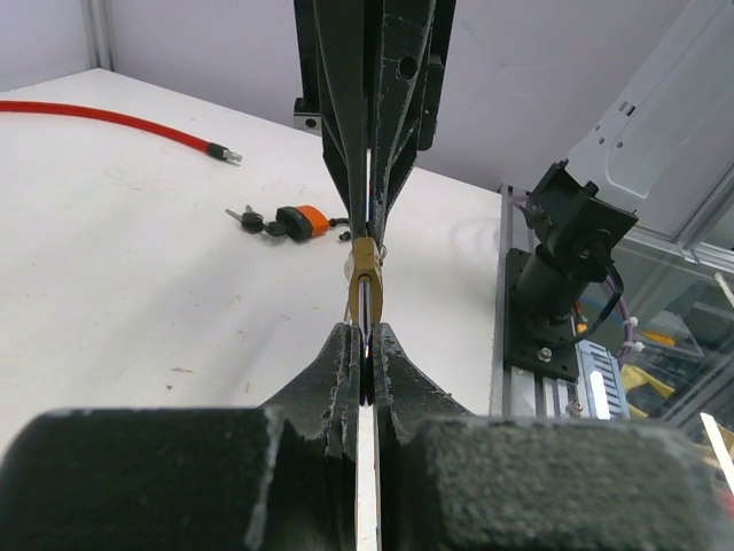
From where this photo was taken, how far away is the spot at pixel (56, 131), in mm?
About 557 millimetres from the camera.

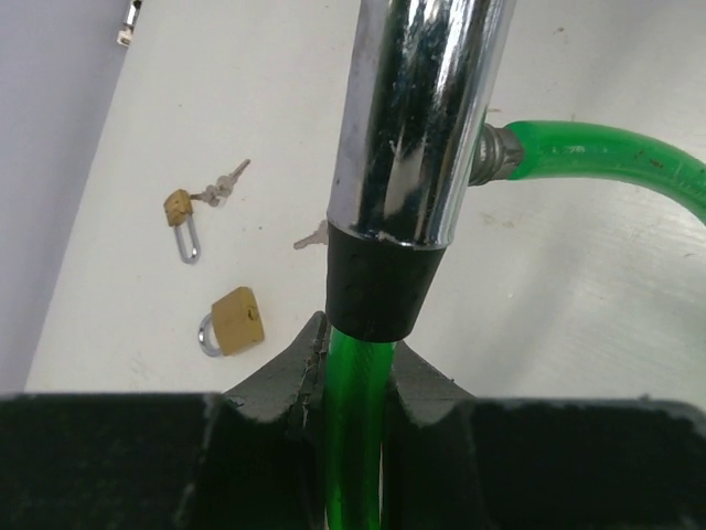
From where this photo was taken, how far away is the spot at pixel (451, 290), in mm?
About 271 millimetres from the camera.

